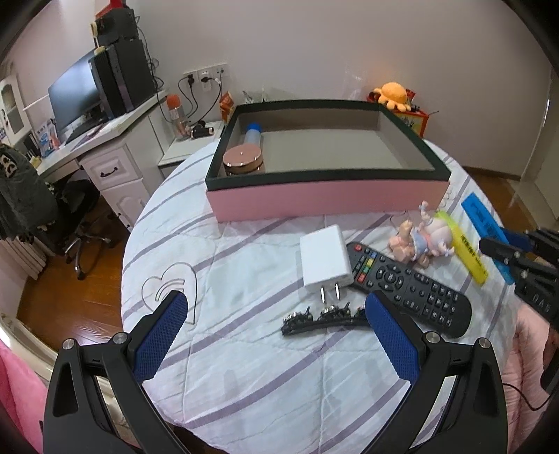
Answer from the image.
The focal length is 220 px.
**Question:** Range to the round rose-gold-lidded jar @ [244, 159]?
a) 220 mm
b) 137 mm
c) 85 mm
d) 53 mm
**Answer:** a

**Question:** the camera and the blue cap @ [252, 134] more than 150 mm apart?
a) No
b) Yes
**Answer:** b

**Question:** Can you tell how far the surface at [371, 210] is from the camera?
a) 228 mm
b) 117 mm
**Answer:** a

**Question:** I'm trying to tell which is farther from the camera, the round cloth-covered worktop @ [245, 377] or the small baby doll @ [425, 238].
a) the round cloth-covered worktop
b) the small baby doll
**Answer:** b

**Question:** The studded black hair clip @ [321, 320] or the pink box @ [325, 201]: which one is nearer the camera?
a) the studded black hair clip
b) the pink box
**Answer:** a

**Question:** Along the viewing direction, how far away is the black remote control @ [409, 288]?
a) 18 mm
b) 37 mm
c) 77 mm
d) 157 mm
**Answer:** d

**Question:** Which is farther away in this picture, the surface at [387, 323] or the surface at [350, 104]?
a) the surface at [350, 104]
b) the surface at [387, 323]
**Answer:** a

